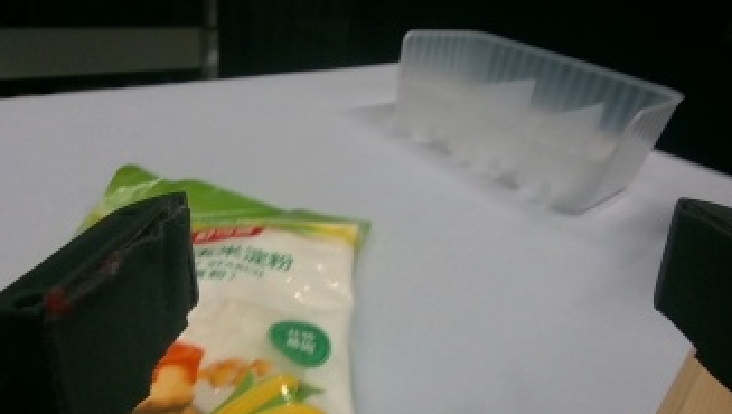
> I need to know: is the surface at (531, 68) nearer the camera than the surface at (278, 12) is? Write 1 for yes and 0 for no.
1
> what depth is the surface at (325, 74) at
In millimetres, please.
634 mm
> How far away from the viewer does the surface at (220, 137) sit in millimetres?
419 mm
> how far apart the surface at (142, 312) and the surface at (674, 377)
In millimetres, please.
270 mm
